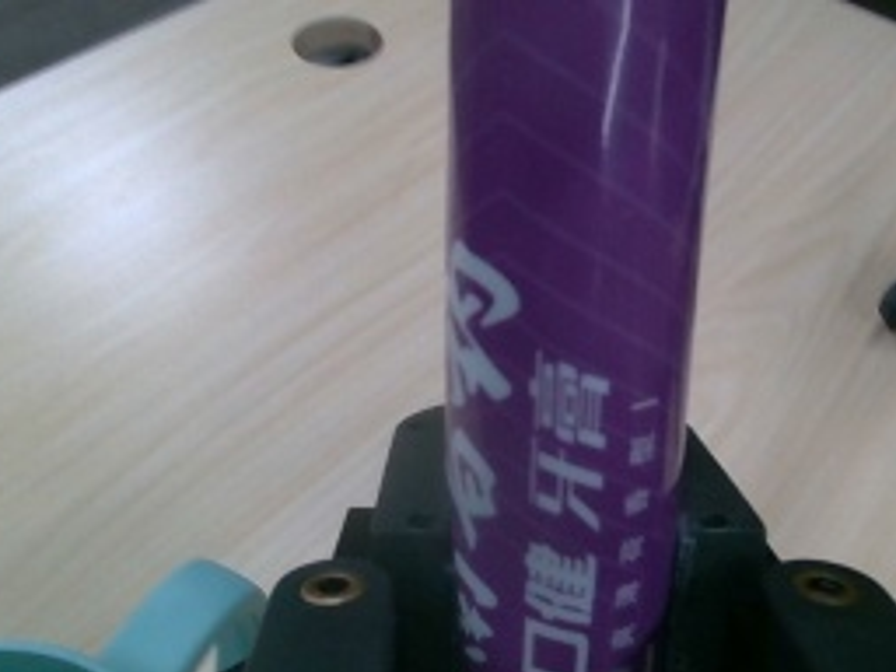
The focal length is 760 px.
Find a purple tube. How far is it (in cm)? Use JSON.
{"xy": [586, 78], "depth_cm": 5.8}
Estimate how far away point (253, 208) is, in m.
0.336
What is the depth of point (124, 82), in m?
0.383
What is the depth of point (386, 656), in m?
0.064
